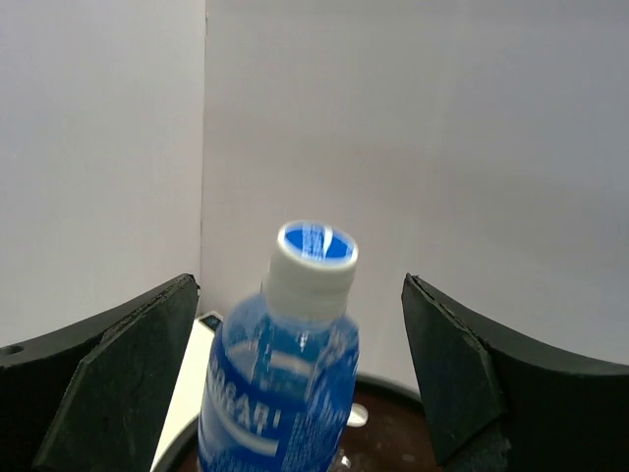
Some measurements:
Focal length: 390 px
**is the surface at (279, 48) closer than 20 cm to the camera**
No.

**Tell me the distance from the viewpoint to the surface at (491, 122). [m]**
Looks like 0.363 m.

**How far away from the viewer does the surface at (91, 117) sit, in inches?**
It's about 19.6 in away.

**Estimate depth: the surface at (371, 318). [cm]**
Approximately 50.0 cm.

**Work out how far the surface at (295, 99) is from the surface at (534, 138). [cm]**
29.1 cm

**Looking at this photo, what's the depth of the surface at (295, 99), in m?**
0.506 m from the camera.

